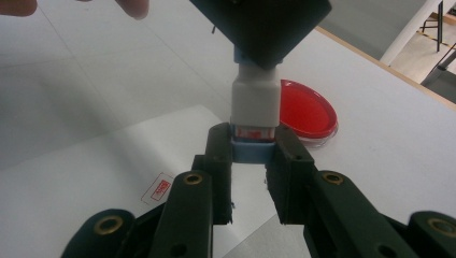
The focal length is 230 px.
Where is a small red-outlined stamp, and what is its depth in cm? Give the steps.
Position in the image: (154, 196)
Edge pixels: (149, 203), (170, 176)
Span in pixels = sqrt((170 - 149)^2 + (203 - 176)^2) = 34 px
True span ≈ 2.0 cm
Distance from the camera = focal length * true span / span in pixels = 230 * 2.0 / 34 = 13.5 cm
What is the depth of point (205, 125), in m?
0.185
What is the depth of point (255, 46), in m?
0.085
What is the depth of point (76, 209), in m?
0.120
